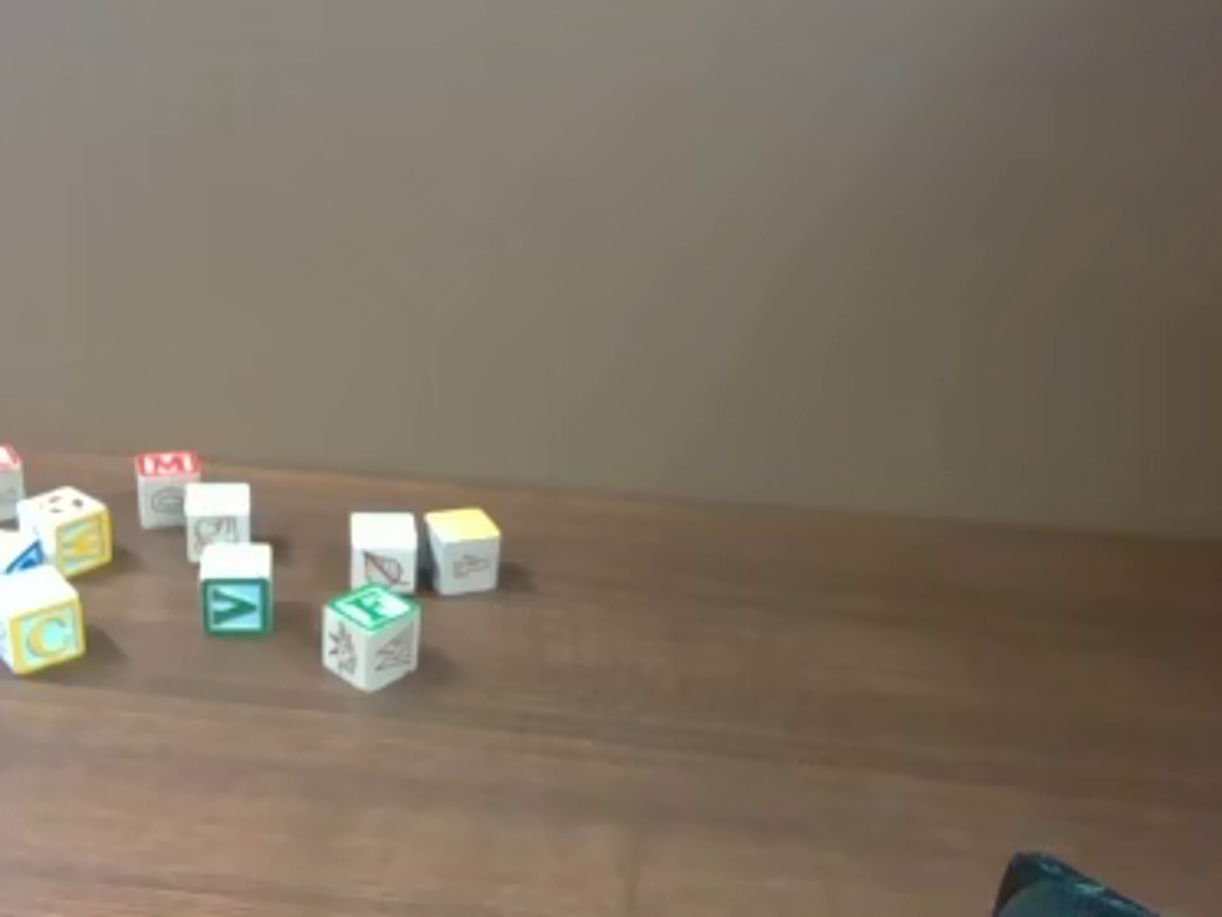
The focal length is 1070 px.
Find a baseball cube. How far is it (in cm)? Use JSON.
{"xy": [234, 563], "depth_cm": 47.0}
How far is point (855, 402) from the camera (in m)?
0.62
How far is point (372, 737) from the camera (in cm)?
41.2
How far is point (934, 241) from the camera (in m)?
0.58
